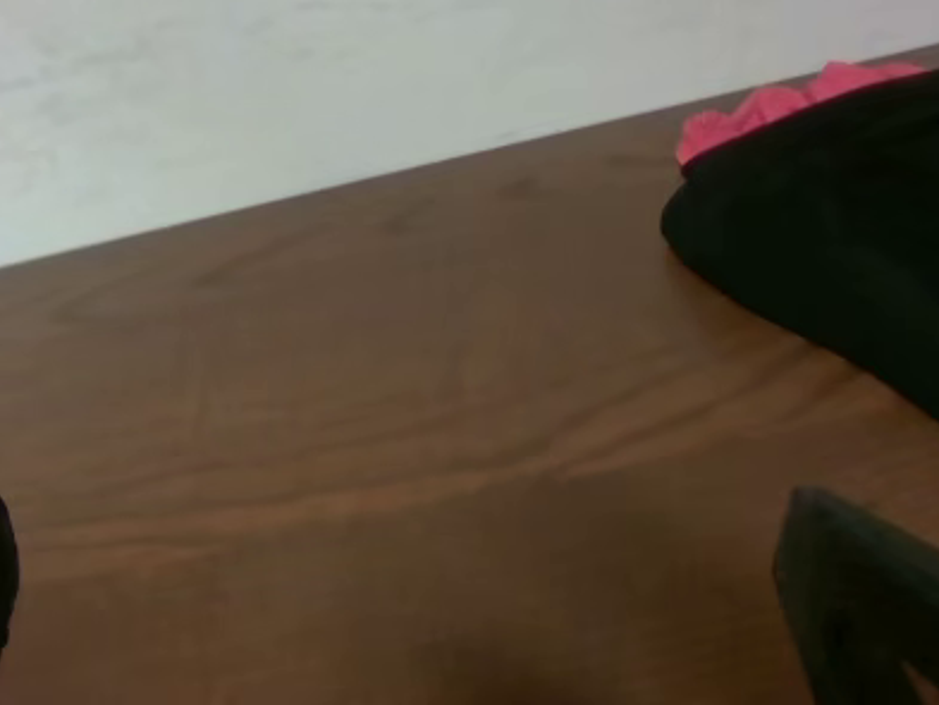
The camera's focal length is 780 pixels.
- How far forward is the dark fabric at <925, 223>, measured from the fingertips along where the gripper points?
- 27.4 cm
- Where's the dark fabric at <925, 223> relative to the claw, left or right?
- Right
